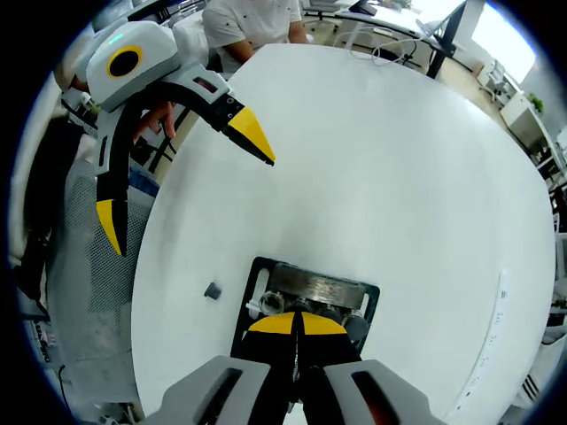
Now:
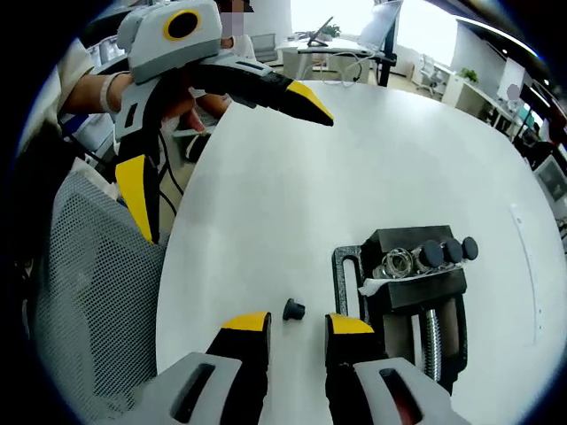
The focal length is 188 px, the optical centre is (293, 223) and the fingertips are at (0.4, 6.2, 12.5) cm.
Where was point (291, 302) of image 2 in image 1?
[213, 286]
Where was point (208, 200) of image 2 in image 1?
[188, 176]
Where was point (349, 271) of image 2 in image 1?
[261, 279]
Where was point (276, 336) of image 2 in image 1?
[201, 304]
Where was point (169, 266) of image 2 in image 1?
[151, 230]
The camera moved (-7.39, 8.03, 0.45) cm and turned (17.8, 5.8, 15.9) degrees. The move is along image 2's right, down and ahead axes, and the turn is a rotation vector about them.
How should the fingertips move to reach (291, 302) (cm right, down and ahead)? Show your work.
Match in image 1: (213, 286)
Lens distortion: too large to triangulate
Depth ≈ 13.6 cm
Right of the camera ≈ -0.1 cm
Down from the camera ≈ 6.1 cm
Offset = (right, down, depth) - fingertips = (-0.1, 6.1, 13.6) - (0.4, 6.2, 12.5) = (-0.5, -0.1, 1.1) cm
Would the fingertips close on that exact spot? maybe
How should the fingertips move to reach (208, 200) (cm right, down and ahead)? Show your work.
Match in image 1: (188, 176)
Lens distortion: large, but it mostly cancels out here
With the camera's turn undone = (188, 176) rotated by (-17.8, -5.8, -15.9) degrees = (161, 269)
Disparity in y = 269 - 200 = 69 px
Pixels from centre = 269 - 223 = 46 px
Depth = (focal length · move down - pixels from centre · move ahead) / disparity = (188 · 8.03 - 46 · 0.45) / 69 = (1509.64 - 20.7) / 69 = 1488.94 / 69 = 21.6 cm
Right of the camera ≈ -10.5 cm
Down from the camera ≈ -2.9 cm
Offset = (right, down, depth) - fingertips = (-10.5, -2.9, 21.6) - (0.4, 6.2, 12.5) = (-10.9, -9.1, 9.1) cm
Would the fingertips close on that exact spot? no
